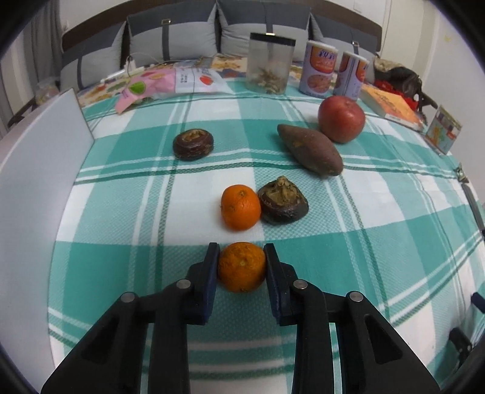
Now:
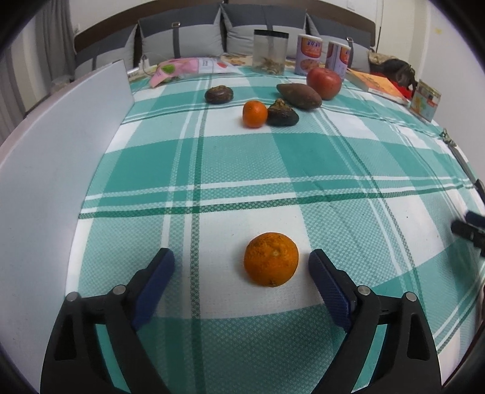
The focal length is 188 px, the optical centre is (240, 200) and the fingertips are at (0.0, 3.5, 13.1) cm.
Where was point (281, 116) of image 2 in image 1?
[283, 216]
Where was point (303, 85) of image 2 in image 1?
[316, 133]
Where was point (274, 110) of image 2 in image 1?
[272, 204]
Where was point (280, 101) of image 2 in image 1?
[282, 185]
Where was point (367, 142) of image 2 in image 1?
[392, 232]
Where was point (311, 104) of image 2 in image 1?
[328, 172]
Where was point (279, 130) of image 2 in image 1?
[275, 230]
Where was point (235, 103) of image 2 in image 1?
[215, 161]
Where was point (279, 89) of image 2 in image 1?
[280, 133]
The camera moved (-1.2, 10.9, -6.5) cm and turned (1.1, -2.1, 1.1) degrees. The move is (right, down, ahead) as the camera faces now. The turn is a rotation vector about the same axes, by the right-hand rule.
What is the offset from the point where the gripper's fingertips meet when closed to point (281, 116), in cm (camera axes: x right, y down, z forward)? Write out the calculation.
In image 1: (283, 216)
Lens distortion: too large to triangulate
Estimated depth ~ 19.7 cm
Right of the camera ~ 4.8 cm
Down from the camera ~ -9.7 cm
From the fingertips = (right, down, depth) - fingertips = (4.8, -9.7, 19.7) - (0.0, 3.5, 13.1) = (4.8, -13.2, 6.6) cm
Between the fingers? no
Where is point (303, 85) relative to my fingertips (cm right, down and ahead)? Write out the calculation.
In image 1: (316, 133)
Lens distortion: too large to triangulate
Estimated depth ~ 22.8 cm
Right of the camera ~ 9.3 cm
Down from the camera ~ -16.9 cm
From the fingertips = (right, down, depth) - fingertips = (9.3, -16.9, 22.8) - (0.0, 3.5, 13.1) = (9.3, -20.4, 9.7) cm
Between the fingers? no
